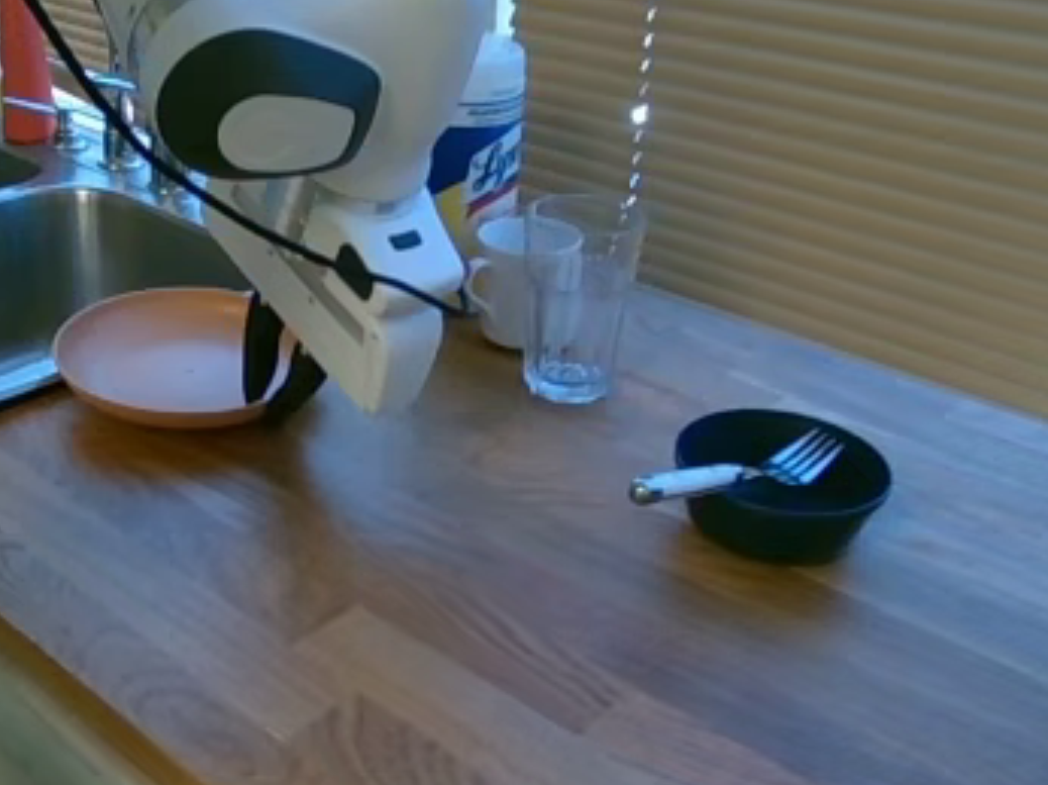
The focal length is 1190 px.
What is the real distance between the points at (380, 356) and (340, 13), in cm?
18.7
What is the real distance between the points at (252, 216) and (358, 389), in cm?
13.2
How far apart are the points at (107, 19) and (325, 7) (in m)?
0.12
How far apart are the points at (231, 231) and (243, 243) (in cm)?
1.4
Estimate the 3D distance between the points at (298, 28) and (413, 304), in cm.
15.9
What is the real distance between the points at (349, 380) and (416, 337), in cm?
5.9
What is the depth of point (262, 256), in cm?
73.3
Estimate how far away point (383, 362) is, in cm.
66.3
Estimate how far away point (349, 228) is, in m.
0.64
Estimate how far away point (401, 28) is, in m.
0.56
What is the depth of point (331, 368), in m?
0.71
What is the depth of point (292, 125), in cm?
55.6
